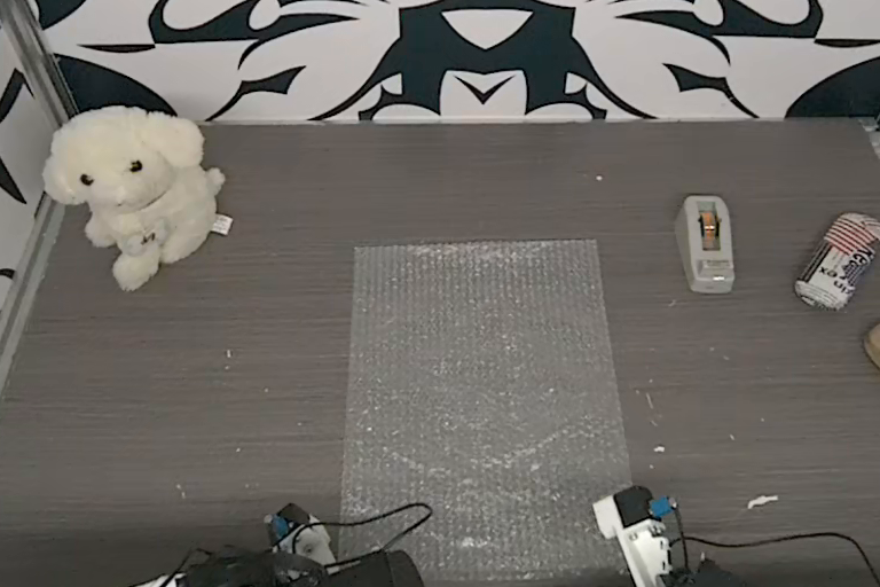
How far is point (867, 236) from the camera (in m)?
1.07
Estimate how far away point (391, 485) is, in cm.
90.0
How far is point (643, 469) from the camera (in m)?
0.93
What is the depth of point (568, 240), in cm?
107.9
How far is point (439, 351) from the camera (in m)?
1.00
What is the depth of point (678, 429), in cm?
95.7
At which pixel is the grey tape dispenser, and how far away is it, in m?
(707, 226), 1.055 m
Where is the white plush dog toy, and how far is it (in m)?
(155, 198), 0.989 m
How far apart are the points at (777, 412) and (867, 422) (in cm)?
9.8
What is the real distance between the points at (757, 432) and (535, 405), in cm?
24.3
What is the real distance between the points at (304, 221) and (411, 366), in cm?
25.2
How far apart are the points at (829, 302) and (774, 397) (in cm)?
14.1
